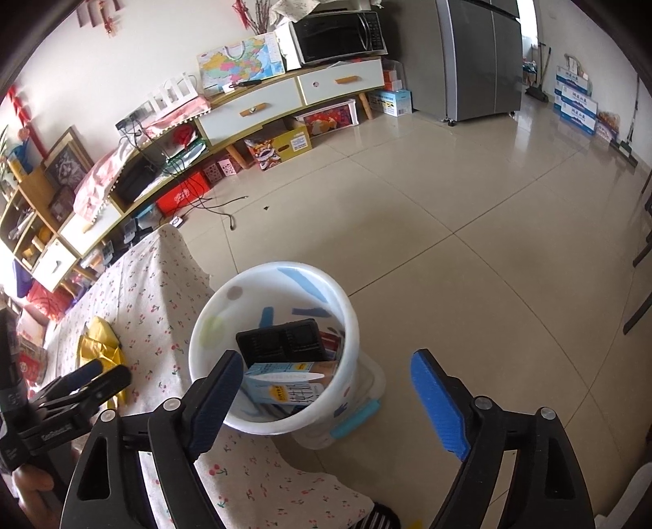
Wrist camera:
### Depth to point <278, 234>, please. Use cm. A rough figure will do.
79 centimeters

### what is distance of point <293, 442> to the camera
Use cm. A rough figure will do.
44 centimeters

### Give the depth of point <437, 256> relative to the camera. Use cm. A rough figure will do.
62 centimeters

